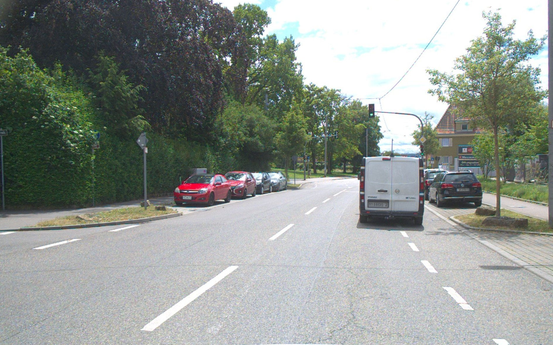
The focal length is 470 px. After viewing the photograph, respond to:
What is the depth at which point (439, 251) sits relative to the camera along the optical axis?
371 inches

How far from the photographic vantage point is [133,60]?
2339 centimetres

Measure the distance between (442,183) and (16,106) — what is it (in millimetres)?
17004

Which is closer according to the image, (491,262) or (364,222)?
(491,262)

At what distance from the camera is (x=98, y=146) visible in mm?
19909

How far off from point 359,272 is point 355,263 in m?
0.72

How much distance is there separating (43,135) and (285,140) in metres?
26.3

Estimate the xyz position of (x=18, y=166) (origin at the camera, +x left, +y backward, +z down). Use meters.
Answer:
(9.49, -17.55, -0.21)

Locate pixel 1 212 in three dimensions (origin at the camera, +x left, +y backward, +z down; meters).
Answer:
(9.91, -17.21, 1.37)

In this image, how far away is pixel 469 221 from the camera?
45.3 feet

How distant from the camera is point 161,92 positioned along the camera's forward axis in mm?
24450

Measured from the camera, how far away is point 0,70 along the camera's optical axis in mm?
17470

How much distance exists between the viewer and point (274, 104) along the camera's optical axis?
52.1 metres

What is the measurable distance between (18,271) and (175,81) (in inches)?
772

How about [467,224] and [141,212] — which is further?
[141,212]

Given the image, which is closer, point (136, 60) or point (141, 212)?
point (141, 212)

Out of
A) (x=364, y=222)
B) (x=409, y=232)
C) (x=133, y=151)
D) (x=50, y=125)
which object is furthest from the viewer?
(x=133, y=151)

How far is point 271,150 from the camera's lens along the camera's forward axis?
4374 cm

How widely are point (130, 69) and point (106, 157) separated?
472 cm

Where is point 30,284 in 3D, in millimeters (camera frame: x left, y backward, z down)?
(3514, -6818, 1526)

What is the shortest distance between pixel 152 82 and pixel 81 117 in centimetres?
762

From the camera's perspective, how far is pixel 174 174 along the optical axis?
27.7 metres

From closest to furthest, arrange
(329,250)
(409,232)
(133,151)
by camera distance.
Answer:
(329,250) < (409,232) < (133,151)
